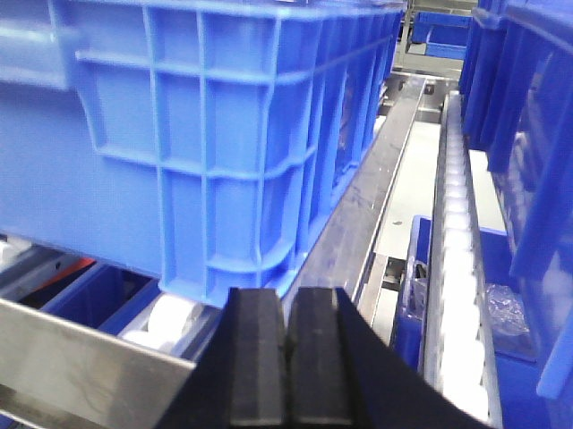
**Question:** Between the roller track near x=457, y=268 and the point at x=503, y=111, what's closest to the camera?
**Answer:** It looks like the roller track near x=457, y=268 is nearer.

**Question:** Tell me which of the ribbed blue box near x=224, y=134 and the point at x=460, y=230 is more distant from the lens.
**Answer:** The farther one is the point at x=460, y=230.

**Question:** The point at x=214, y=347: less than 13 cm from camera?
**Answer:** yes

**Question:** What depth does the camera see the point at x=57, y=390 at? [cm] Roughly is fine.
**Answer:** Around 24 cm.

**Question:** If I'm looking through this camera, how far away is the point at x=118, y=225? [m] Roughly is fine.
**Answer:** It's roughly 0.27 m from the lens.

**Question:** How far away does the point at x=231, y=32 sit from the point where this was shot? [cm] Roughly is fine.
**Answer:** 20 cm.

